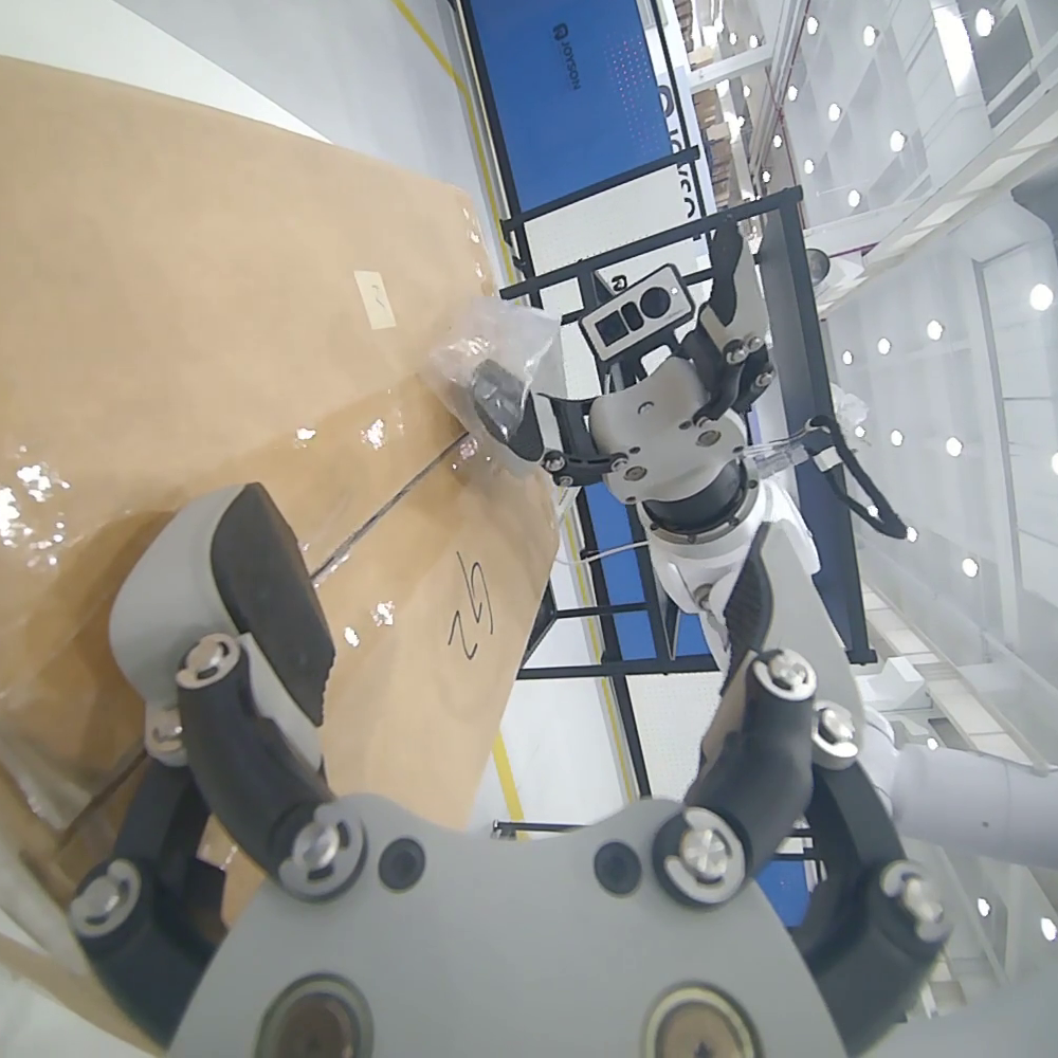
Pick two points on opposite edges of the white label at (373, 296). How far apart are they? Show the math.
Real size: about 2.1 cm
Edge pixels: (365, 271), (384, 328)
Size in the image = sqrt((384 - 365)^2 + (328 - 271)^2) = 60 px
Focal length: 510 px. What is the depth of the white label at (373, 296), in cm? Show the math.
Distance from the camera = focal length * real size / size in the image = 510 * 2.1 / 60 = 17.9 cm
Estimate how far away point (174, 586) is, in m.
0.08
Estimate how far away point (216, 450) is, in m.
0.11
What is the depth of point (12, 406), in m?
0.07
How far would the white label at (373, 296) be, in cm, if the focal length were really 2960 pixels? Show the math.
Distance from the camera = focal length * real size / size in the image = 2960 * 2.1 / 60 = 103.6 cm
